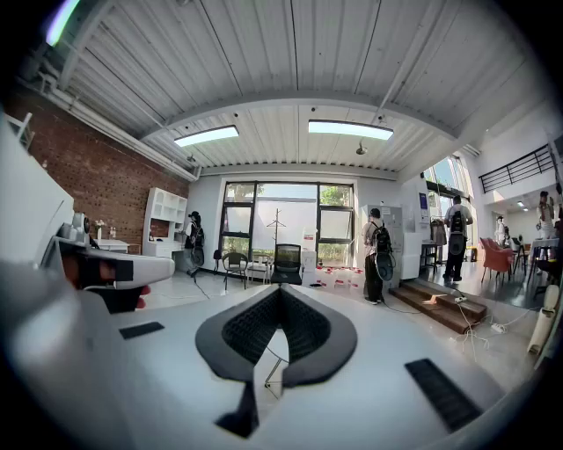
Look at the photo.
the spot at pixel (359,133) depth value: 1.4 m
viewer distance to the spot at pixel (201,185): 3.4 m
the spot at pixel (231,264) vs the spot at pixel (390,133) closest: The spot at pixel (390,133)
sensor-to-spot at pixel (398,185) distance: 2.8 m
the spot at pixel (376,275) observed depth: 1.9 m
